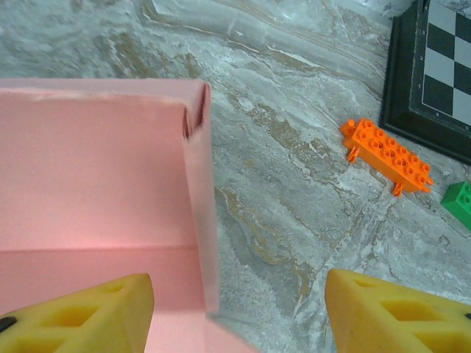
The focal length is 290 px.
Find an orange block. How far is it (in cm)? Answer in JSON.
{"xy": [386, 156], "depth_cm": 30.1}
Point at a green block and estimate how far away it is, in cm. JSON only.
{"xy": [460, 202], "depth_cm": 31.5}
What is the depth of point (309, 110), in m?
0.318
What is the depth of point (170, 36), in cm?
30.0
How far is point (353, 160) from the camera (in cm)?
31.0
